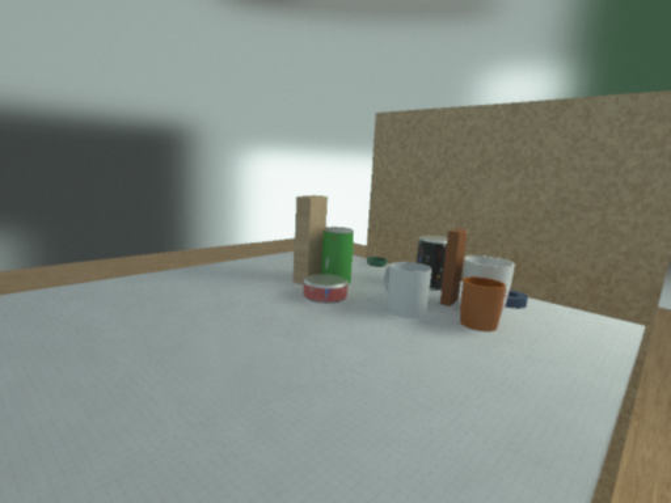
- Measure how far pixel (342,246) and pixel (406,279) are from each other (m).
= 0.188
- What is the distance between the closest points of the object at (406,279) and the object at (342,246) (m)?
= 0.096
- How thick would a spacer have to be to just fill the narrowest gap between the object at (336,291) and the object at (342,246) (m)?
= 0.022
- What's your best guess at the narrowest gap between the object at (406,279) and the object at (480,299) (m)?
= 0.054
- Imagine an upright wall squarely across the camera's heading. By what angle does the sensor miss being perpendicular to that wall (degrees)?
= 78
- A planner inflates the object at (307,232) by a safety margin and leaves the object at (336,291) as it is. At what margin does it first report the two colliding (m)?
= 0.034
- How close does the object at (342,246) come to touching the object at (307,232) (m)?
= 0.009
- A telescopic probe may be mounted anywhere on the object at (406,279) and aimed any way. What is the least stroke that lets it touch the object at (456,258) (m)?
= 0.052
